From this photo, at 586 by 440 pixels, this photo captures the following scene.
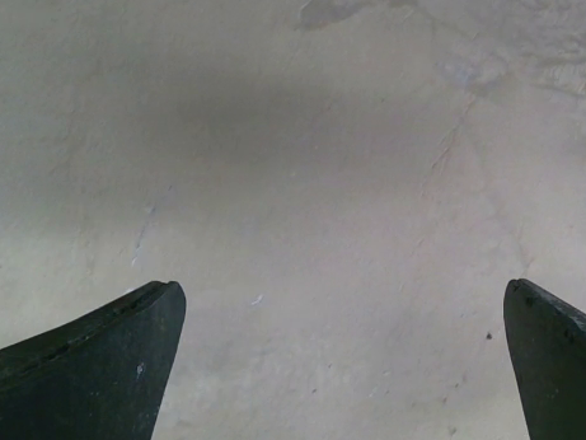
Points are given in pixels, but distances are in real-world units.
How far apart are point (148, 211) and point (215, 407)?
0.303ft

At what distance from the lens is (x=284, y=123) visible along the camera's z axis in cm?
24.9

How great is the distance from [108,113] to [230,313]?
9.8 centimetres

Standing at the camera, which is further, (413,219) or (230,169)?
(413,219)

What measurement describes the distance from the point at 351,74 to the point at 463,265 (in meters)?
0.119

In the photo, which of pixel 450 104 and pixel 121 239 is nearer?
pixel 121 239

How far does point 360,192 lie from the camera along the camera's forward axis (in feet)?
0.868

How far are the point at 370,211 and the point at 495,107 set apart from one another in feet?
0.307

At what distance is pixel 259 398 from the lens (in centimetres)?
26.0

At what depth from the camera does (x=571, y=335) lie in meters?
0.096

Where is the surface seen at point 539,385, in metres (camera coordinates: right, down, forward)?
(0.053, 0.036, 0.113)

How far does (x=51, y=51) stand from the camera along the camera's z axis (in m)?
0.216

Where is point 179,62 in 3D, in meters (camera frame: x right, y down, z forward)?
(-0.046, -0.065, 0.231)

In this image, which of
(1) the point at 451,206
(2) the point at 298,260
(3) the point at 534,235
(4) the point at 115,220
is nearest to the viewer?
(4) the point at 115,220

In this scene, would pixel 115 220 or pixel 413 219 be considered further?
pixel 413 219

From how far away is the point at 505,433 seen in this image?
1.028 ft

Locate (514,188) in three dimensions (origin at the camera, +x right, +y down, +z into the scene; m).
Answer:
(0.125, -0.017, 0.296)

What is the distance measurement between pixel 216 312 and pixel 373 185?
9.4 centimetres

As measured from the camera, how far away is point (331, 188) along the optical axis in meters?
0.260

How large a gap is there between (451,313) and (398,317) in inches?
1.32

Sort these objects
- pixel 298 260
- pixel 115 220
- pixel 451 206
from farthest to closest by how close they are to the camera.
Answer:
pixel 451 206
pixel 298 260
pixel 115 220

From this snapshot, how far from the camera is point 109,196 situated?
22.9 cm

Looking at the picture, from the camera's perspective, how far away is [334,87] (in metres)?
0.254
